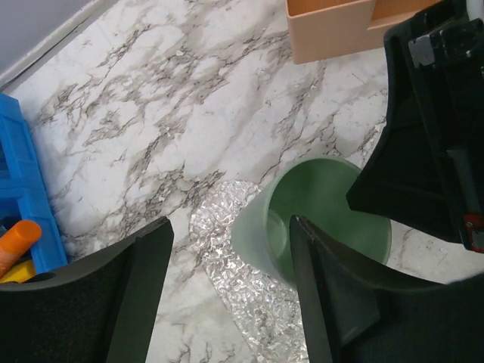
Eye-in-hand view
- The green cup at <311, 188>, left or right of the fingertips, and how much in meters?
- Right 0.059 metres.
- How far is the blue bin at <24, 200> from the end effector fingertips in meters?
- ~0.349 metres.
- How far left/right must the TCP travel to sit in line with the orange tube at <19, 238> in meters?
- Left 0.244 metres.
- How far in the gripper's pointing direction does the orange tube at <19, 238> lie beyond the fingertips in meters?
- ~0.085 metres.
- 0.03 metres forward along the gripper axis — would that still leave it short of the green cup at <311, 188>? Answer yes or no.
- Yes.
